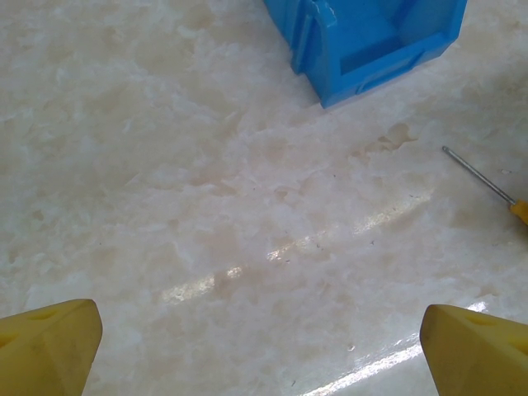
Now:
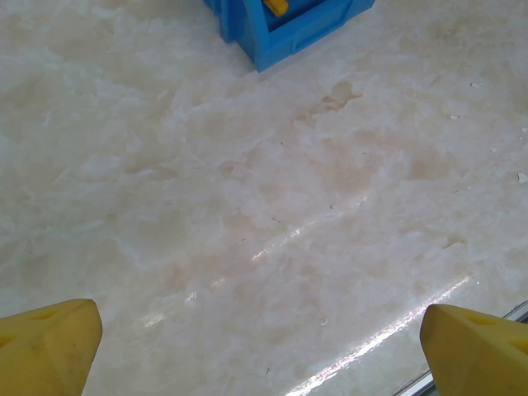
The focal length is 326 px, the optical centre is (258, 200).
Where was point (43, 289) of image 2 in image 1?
[108, 277]
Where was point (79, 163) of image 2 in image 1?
[150, 170]
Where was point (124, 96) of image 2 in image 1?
[196, 113]
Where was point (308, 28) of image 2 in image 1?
[377, 74]
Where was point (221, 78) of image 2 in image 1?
[286, 107]
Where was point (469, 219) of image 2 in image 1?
[504, 273]
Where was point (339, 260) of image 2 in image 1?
[373, 293]
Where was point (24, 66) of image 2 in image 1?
[113, 75]
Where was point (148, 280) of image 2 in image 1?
[198, 285]
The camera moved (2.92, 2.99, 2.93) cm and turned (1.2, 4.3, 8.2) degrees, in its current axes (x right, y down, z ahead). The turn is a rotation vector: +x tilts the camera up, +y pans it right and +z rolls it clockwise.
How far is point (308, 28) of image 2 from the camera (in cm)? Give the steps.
Same point in image 1: (377, 74)
Lens distortion: small
With the camera's turn undone = (377, 74) rotated by (-1.2, -4.3, -8.2) degrees = (331, 71)
Parallax in y = 71 - 28 = 43 px
Pixels from centre = 71 - 200 = -129 px
Depth = (focal length * move down - pixels from centre * move ahead) / parallax = (326 * 2.99 - (-129) * 2.93) / 43 = (974.74 - (-377.97)) / 43 = 1352.71 / 43 = 31.5 cm
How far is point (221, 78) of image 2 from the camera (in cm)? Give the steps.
Same point in image 1: (286, 107)
Lens distortion: small
With the camera's turn undone = (286, 107) rotated by (-1.2, -4.3, -8.2) degrees = (249, 113)
Parallax in y = 113 - 78 = 35 px
Pixels from centre = 113 - 200 = -87 px
Depth = (focal length * move down - pixels from centre * move ahead) / parallax = (326 * 2.99 - (-87) * 2.93) / 35 = (974.74 - (-254.91)) / 35 = 1229.65 / 35 = 35.1 cm
